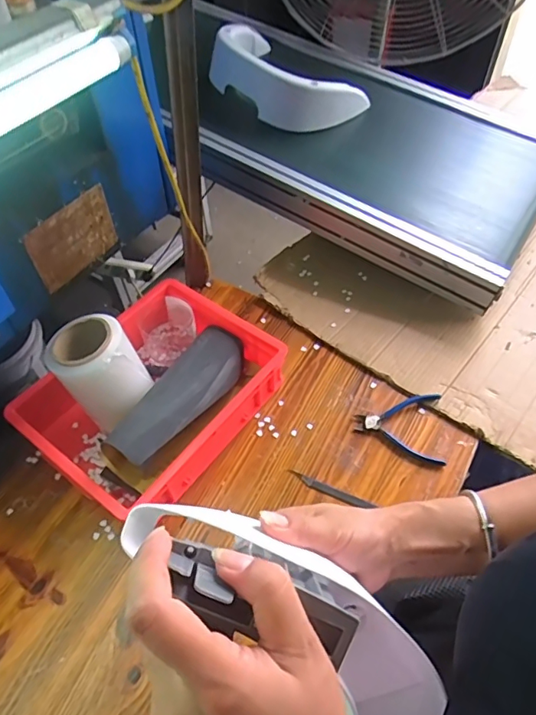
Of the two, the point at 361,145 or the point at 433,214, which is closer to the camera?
the point at 433,214

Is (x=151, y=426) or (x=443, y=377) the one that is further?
(x=443, y=377)

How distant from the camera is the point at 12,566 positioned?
0.67 m

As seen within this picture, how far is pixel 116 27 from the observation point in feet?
1.65

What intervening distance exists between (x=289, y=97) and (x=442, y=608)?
0.93 m

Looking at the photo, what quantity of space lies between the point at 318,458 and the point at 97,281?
49.86 inches

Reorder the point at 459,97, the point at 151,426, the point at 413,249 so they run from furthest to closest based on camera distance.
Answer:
the point at 459,97, the point at 413,249, the point at 151,426

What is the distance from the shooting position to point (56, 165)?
815 millimetres

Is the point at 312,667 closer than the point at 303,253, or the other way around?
the point at 312,667

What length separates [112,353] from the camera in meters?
0.65

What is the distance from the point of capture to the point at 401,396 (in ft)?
2.65

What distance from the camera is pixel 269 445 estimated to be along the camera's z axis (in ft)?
2.52

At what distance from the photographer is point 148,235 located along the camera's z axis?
2.06 m

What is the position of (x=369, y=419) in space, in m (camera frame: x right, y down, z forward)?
(0.155, 0.095, 0.772)

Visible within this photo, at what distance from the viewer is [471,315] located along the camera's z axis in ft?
2.97

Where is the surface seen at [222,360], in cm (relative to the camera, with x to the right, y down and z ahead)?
(-7.1, 0.4, 78.1)

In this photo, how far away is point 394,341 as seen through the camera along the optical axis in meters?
0.87

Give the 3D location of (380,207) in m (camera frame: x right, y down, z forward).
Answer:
(0.199, -0.265, 0.893)

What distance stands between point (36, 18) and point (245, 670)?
0.54 meters

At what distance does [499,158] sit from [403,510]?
90.3cm

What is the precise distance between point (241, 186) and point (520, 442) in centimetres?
68.9

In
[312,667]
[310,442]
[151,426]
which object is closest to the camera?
[312,667]

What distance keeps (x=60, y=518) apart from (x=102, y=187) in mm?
575
